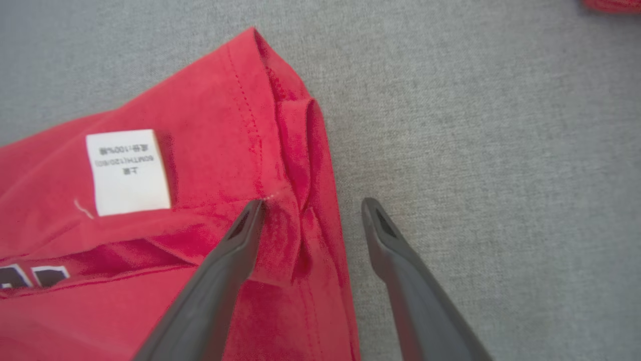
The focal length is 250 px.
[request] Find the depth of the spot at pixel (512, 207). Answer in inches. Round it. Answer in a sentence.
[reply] The z-distance from the camera to the spot at pixel (512, 207) is 4 in.
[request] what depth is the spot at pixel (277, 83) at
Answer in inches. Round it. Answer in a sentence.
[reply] The spot at pixel (277, 83) is at a depth of 4 in.
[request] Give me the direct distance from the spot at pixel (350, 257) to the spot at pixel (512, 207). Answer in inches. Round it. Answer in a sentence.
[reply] The spot at pixel (350, 257) and the spot at pixel (512, 207) sit about 3 in from each other.
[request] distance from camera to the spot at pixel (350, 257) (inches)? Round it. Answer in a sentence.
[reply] Looking through the camera, the spot at pixel (350, 257) is about 4 in away.
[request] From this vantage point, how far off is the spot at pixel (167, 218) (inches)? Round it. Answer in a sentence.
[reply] The spot at pixel (167, 218) lies at roughly 4 in from the camera.
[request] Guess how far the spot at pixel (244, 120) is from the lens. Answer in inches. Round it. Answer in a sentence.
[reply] From where the picture was taken, the spot at pixel (244, 120) is about 4 in away.
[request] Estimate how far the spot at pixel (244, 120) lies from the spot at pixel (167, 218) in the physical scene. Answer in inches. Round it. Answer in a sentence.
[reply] Between the spot at pixel (167, 218) and the spot at pixel (244, 120), the distance is 2 in.
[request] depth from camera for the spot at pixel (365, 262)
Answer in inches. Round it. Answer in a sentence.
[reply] The image puts the spot at pixel (365, 262) at a depth of 4 in.
